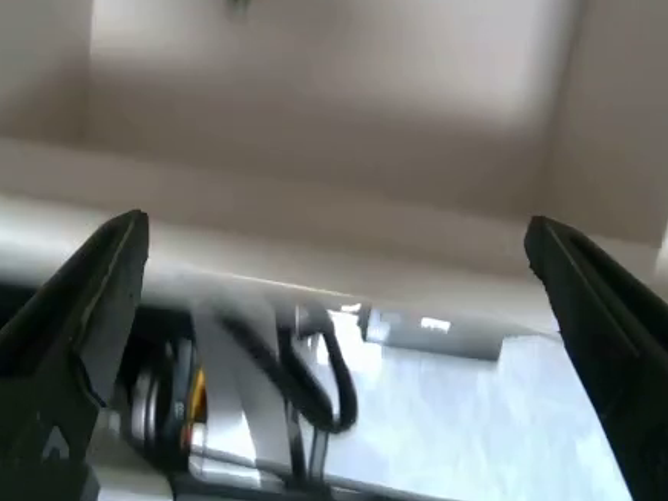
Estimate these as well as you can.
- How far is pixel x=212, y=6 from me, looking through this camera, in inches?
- 13.5 inches.
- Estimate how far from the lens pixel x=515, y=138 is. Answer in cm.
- Approximately 36.7 centimeters.
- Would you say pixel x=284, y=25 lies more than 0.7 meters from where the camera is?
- nope
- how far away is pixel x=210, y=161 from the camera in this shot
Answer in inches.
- 14.3 inches from the camera.
